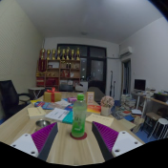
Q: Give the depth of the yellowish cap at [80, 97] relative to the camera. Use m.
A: 0.33 m
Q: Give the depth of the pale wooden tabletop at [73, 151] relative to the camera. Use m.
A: 0.25 m
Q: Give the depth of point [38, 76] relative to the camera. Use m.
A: 2.99 m
